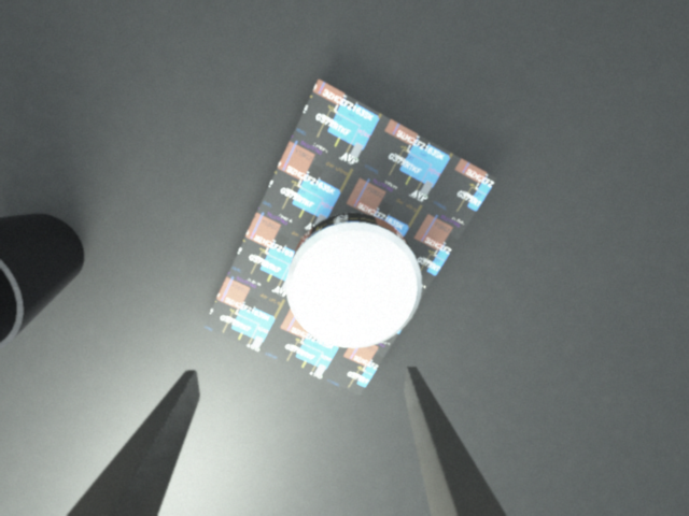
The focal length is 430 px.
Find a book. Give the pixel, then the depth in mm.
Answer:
(323, 185), 279 mm

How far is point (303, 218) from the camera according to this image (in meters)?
0.286

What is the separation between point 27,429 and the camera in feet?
1.171

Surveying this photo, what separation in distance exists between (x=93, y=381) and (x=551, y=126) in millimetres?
389

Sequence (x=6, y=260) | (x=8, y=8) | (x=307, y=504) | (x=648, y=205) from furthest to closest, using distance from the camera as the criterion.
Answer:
(x=307, y=504), (x=648, y=205), (x=8, y=8), (x=6, y=260)

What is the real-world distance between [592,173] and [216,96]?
25.5 cm

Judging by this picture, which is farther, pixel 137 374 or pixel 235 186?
pixel 137 374

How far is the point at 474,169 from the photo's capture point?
0.276 meters

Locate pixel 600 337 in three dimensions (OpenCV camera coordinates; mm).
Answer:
(198, 61, 333)

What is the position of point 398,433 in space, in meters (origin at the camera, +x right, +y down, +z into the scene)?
(0.046, 0.148, 0.361)

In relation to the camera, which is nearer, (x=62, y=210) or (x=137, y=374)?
(x=62, y=210)

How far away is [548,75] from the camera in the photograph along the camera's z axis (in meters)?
0.272

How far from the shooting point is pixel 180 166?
0.945 ft

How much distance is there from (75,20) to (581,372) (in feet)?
1.417

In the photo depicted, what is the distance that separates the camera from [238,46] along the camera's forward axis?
265 millimetres

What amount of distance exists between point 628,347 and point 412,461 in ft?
0.648

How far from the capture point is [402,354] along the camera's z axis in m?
0.336

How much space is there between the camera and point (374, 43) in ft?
0.869

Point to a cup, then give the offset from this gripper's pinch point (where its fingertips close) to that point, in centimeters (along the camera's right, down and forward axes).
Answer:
(33, 268), offset (-16.2, -4.2, 8.1)

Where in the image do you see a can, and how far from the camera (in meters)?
[353,281], 0.263 meters
